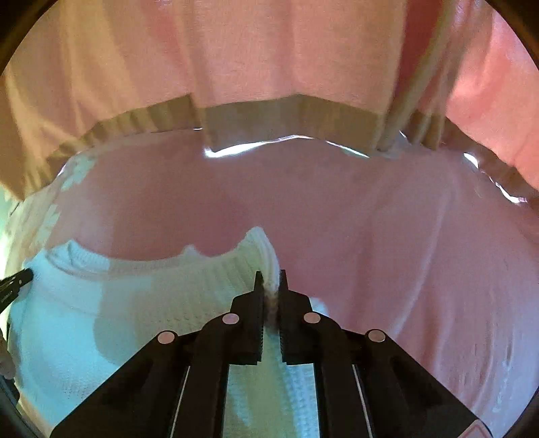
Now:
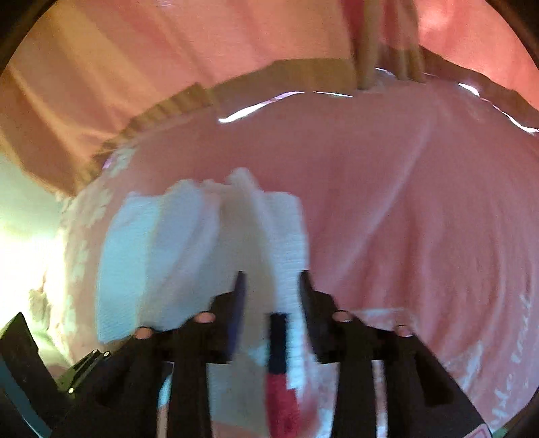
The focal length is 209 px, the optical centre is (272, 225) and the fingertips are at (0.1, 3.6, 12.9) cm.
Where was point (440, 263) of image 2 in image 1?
[449, 352]
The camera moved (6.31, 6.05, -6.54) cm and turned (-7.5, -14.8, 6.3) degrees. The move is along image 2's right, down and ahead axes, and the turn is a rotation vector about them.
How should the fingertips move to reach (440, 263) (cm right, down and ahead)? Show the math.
Match in image 1: (449, 352)
Lens distortion: too large to triangulate
Depth by eye ≈ 15.3 cm
Right of the camera ≈ 16.6 cm
Down from the camera ≈ 3.8 cm
From the fingertips = (right, down, depth) − fingertips = (16.6, 3.8, 15.3) − (0.1, 3.6, 12.9) = (16.5, 0.2, 2.4) cm
Would closing now pinch that exact spot? no
